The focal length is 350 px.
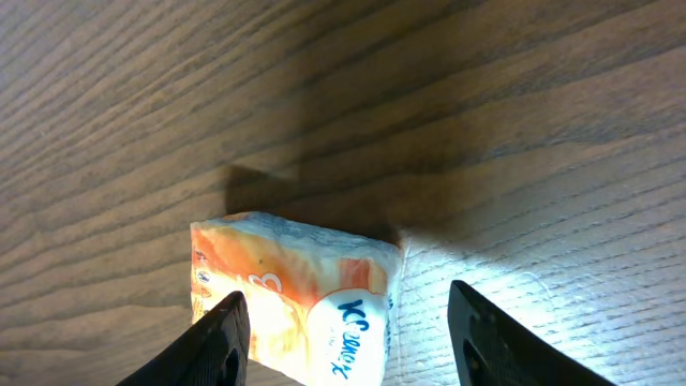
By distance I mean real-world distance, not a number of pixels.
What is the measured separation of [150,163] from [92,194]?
0.136 ft

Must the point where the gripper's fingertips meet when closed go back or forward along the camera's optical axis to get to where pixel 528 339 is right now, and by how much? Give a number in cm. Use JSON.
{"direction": "back", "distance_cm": 3.0}

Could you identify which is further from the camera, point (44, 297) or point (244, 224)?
point (44, 297)

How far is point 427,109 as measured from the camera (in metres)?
0.117

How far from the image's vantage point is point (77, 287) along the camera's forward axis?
0.185 meters

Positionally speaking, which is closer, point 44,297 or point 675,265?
point 675,265

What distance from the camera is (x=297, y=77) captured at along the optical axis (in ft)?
0.421

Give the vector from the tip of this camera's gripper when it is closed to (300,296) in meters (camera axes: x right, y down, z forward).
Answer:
(-0.012, -0.002, 0.014)

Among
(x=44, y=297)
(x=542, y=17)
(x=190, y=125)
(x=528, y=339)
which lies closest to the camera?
(x=528, y=339)

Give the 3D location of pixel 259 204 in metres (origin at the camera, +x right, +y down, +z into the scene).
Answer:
(-0.033, 0.005, 0.142)

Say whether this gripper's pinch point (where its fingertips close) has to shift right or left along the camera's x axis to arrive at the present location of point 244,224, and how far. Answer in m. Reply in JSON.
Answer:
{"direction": "left", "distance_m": 0.032}

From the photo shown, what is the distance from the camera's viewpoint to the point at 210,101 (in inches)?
5.54

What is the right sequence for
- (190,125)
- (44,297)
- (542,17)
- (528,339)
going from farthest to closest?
(44,297)
(190,125)
(542,17)
(528,339)

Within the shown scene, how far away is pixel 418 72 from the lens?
0.116 m

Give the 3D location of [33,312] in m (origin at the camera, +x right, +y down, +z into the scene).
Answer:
(-0.177, 0.070, 0.200)

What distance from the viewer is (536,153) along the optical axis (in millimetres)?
110

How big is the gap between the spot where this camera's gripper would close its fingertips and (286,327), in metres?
0.030

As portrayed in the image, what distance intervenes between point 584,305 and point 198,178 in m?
0.152

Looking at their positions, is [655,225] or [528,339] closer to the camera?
[528,339]

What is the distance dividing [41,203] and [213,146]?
4.49 inches

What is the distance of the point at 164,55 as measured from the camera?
0.143 meters

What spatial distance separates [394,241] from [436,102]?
51mm

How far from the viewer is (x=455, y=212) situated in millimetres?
120

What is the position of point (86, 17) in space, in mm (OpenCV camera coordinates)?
(-111, -76, 151)

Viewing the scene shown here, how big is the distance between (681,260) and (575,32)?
7.5 centimetres

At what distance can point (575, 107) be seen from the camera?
104mm
